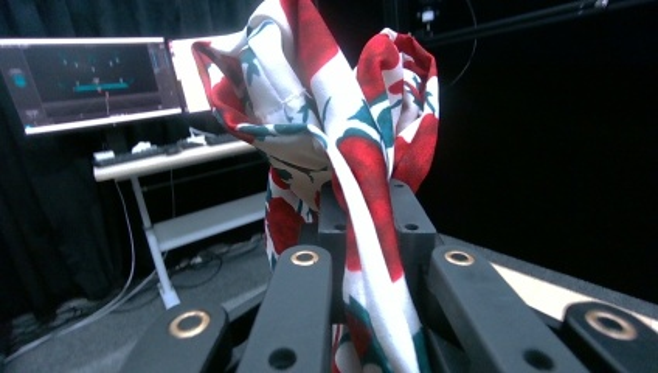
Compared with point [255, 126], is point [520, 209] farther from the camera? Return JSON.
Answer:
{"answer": true}
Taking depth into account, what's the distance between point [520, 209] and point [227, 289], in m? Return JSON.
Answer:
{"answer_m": 1.36}
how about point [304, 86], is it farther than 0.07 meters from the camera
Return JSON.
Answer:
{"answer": true}
